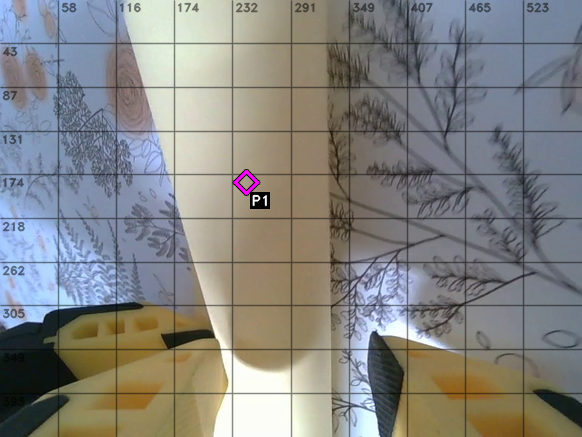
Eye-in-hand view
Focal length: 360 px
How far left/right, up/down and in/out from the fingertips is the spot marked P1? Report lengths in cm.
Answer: Left by 1.2 cm, up by 4.5 cm, forward by 0.6 cm.
